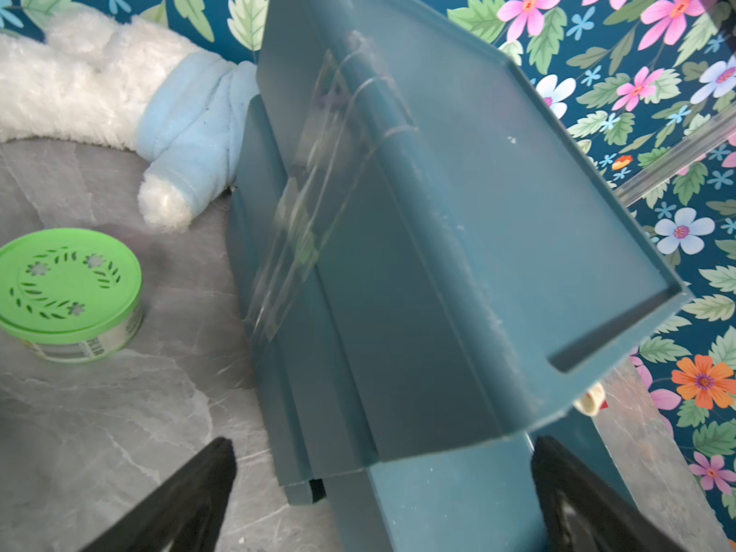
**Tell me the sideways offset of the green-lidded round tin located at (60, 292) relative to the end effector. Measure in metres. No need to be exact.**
Approximately 0.19m to the left.

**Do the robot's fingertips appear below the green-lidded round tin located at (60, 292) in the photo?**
Yes.

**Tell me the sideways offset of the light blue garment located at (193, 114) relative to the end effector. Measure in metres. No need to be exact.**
Approximately 0.16m to the left.

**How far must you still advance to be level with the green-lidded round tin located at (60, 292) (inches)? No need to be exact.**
The green-lidded round tin located at (60, 292): 4in.

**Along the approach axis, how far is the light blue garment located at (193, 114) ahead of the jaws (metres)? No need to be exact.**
About 0.21m.

